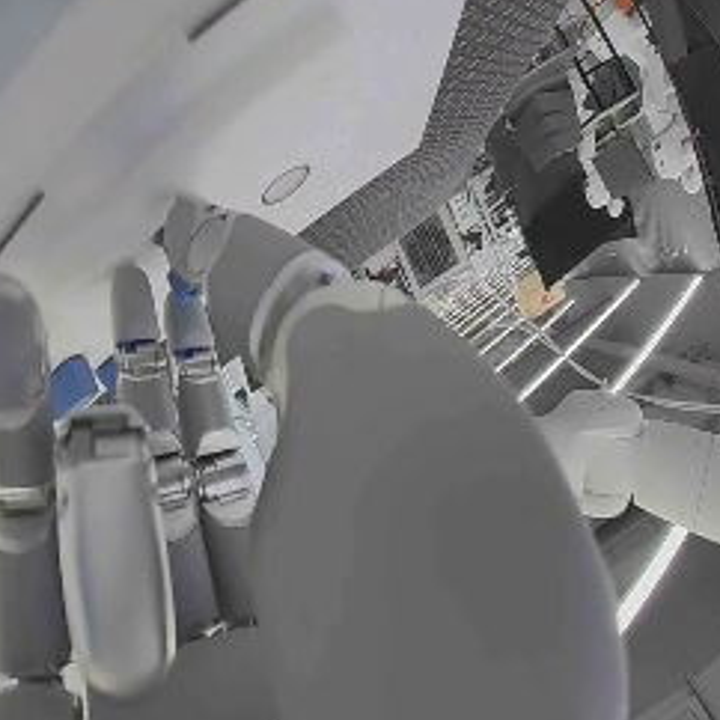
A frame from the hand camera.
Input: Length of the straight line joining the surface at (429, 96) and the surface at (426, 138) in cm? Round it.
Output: 8 cm
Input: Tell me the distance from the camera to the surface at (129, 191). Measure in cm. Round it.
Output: 8 cm
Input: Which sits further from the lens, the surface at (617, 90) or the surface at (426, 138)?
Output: The surface at (617, 90)
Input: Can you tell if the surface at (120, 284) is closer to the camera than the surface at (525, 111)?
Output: Yep
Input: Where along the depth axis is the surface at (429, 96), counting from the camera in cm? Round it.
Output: 18 cm
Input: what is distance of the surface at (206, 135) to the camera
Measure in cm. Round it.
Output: 9 cm
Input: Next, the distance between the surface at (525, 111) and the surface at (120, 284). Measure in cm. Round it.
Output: 198 cm
